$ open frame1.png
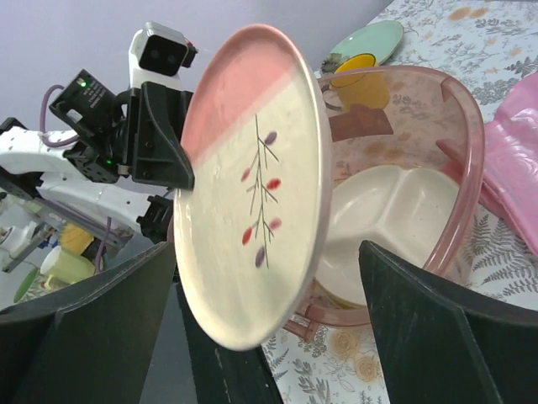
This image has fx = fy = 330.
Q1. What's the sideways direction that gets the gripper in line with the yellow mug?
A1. right

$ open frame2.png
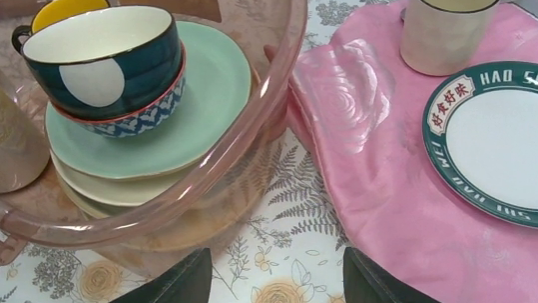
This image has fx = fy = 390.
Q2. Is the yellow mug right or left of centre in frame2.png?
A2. left

